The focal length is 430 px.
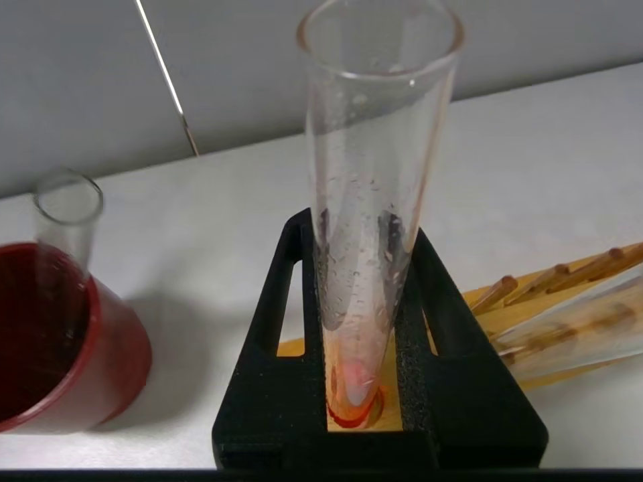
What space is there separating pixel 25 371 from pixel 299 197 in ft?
0.63

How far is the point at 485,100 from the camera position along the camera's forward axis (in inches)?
13.79

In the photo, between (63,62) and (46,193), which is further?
(46,193)

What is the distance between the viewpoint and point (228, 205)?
30.9 centimetres

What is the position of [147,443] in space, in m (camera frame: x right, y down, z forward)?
(-0.101, 0.117, 0.248)

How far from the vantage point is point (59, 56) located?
0.23 metres

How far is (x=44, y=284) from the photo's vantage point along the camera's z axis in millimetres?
206

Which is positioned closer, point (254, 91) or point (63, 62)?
point (63, 62)

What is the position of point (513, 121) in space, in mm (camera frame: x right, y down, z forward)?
(151, -94, 341)

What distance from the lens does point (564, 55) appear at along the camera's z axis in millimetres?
336

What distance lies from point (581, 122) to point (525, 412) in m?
0.34

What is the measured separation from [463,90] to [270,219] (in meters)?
0.19

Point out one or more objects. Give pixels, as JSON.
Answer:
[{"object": "tube", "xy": [371, 167]}]

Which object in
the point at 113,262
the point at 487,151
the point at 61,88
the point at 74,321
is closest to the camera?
the point at 74,321

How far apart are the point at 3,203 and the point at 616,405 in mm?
442

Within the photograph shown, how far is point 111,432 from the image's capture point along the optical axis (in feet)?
0.82

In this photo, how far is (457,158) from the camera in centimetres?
32.6

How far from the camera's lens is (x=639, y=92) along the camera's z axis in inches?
13.98
